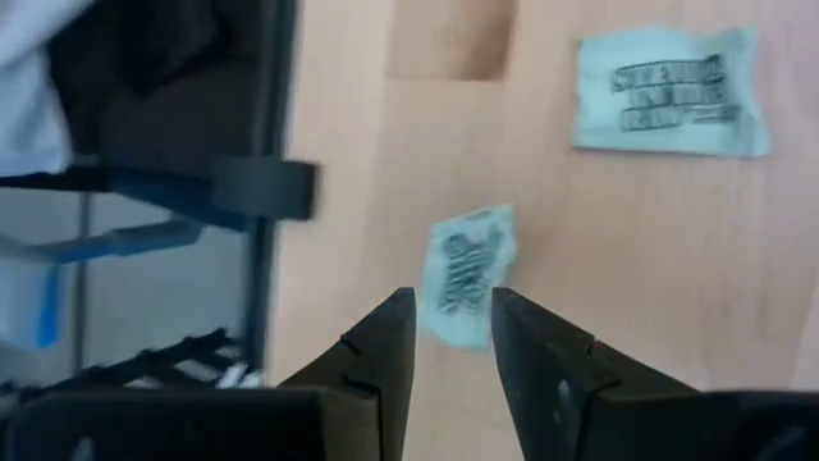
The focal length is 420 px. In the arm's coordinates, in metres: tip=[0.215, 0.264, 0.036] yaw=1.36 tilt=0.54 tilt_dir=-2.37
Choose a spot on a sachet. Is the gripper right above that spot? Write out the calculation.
Sachet: at (467, 277)
Spot straight below the gripper: (491, 281)
Offset right in the picture ≈ -0.008 m
Offset up in the picture ≈ 0.001 m
Picture right, in the arm's axes = (cos(yaw), sin(yaw)) = (cos(1.36), sin(1.36)) = (0.209, 0.978)
Picture up, in the arm's axes = (-sin(yaw), cos(yaw)) = (-0.978, 0.209)
Move = offset right · picture right + offset up · picture up = -0.008 · (0.209, 0.978) + 0.001 · (-0.978, 0.209) = (-0.003, -0.008) m
Goal = tip + move = (0.215, 0.264) + (-0.003, -0.008) = (0.212, 0.256) m
Distance to move = √((-0.003)² + (-0.008)²) = 0.009 m
Lined up (within 0.02 m)? 0.009 < 0.02, so yes
